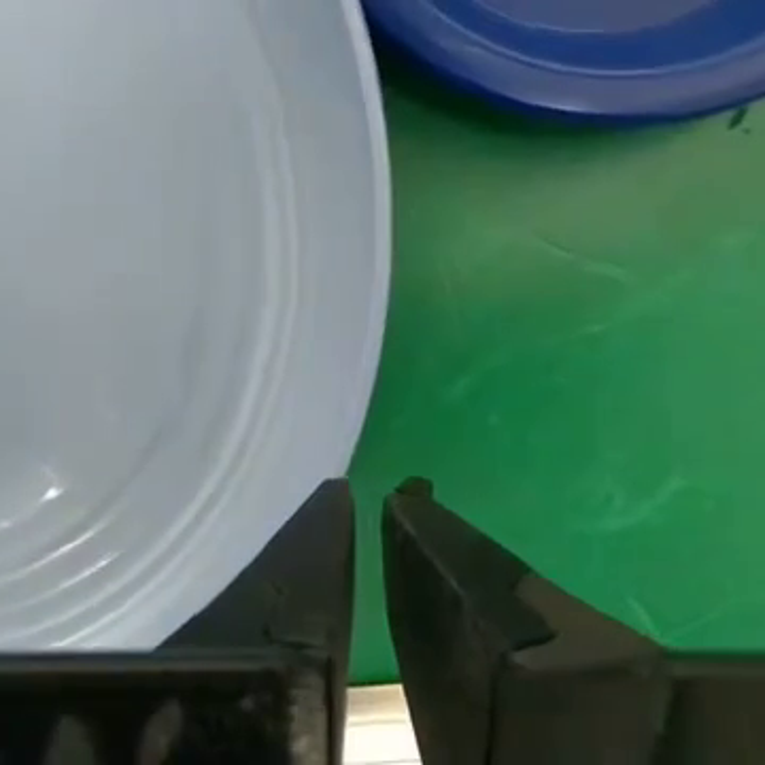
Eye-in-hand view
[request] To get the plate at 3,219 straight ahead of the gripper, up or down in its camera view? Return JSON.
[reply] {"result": "up"}
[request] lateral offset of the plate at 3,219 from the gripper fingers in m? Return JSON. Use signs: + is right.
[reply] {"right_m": -0.08}
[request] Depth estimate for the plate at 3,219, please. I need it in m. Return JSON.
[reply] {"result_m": 0.16}
